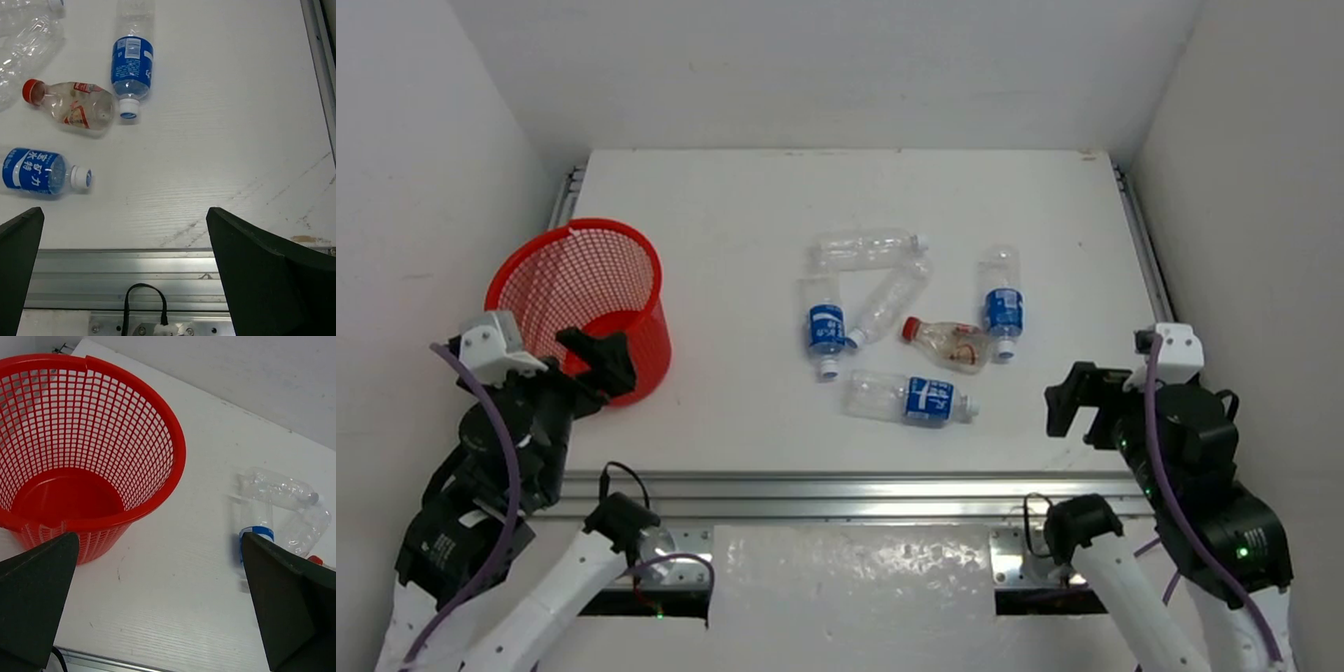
Prompt: How far does the red-capped bottle seen at (x=71, y=105) sit from the gripper fingertips? A rough figure will do.
Response: 30 cm.

Prompt: Please report the left/right offset of the aluminium rail seen at (x=166, y=280) from the gripper. A rough figure will do.
Response: Right 5 cm.

Prompt: Give the along-axis distance from the fingertip plane to the aluminium rail seen at (x=166, y=280). A rough figure will do.
Response: 5 cm.

